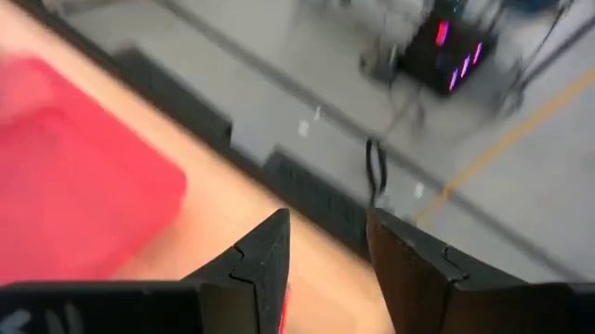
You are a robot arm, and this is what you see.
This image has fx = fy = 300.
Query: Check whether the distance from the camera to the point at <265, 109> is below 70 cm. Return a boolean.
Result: False
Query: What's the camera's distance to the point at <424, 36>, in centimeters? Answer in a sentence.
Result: The distance between the lens and the point at <424, 36> is 209.0 cm.
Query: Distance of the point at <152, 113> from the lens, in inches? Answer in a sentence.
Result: The point at <152, 113> is at a depth of 16.6 in.
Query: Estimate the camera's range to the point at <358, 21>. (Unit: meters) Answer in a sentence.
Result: The distance from the camera to the point at <358, 21> is 2.411 m.
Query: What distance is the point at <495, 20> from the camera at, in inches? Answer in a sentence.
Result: Along the camera's viewing axis, the point at <495, 20> is 82.6 in out.
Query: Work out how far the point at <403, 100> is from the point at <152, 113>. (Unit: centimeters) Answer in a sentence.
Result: Measured in 3D, the distance from the point at <403, 100> to the point at <152, 113> is 188.9 cm.
